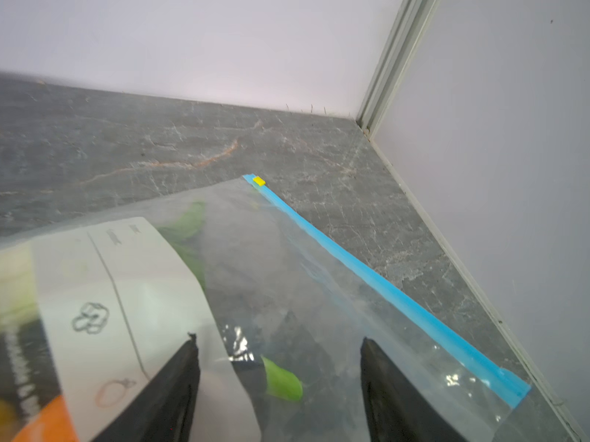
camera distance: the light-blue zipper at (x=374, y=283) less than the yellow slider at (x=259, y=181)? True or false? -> true
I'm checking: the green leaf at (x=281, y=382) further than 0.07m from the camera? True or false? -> true
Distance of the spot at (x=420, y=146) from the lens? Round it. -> 0.37m
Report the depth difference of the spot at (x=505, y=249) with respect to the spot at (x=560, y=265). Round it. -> 0.04m
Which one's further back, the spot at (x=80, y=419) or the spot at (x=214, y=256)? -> the spot at (x=214, y=256)
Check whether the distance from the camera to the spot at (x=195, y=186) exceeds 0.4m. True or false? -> false
